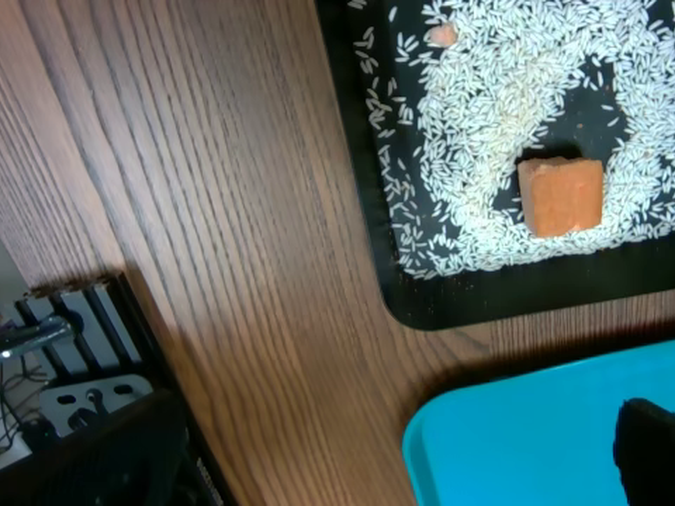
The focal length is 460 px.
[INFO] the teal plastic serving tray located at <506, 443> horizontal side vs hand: Right
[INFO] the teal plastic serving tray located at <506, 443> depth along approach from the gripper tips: 16.2 cm
